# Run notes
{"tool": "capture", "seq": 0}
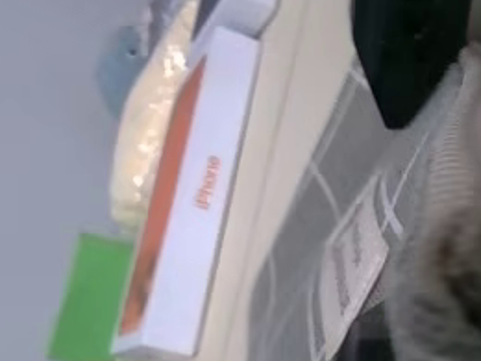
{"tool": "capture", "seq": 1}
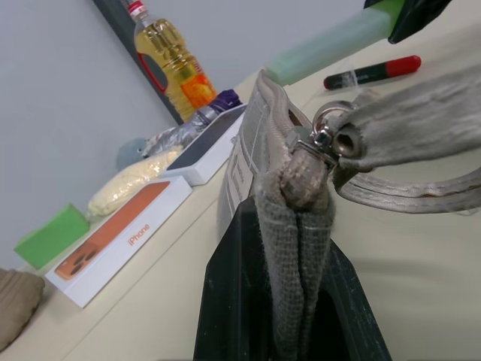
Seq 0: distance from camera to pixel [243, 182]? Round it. 36 centimeters
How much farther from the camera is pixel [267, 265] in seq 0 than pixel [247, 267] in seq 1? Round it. 22 centimeters
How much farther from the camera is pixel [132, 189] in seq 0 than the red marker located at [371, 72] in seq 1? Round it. 20 centimeters
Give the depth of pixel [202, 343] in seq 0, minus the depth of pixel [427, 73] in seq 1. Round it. 7 centimeters
